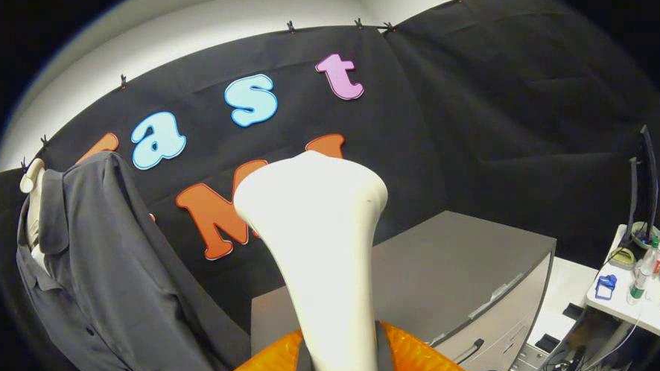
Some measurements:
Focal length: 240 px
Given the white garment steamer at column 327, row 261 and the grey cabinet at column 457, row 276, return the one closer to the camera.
the white garment steamer
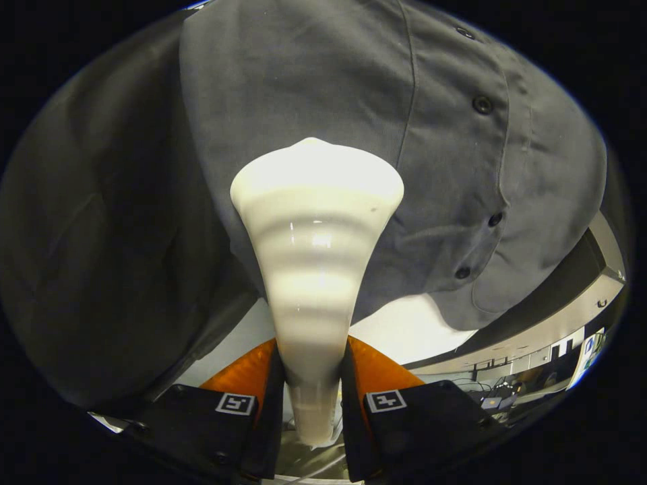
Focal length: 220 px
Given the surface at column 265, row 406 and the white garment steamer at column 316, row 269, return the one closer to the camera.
the surface at column 265, row 406
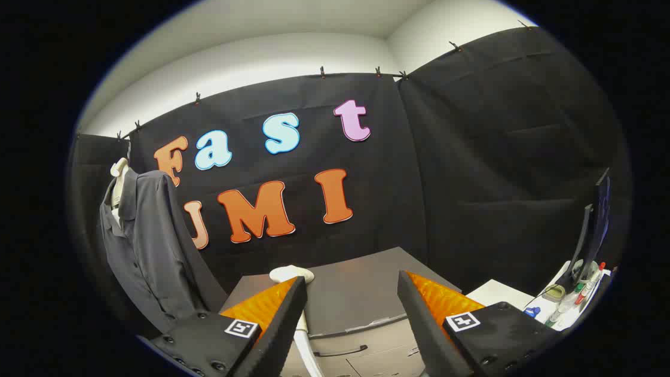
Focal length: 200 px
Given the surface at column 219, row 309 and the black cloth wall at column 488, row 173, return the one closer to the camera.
the surface at column 219, row 309
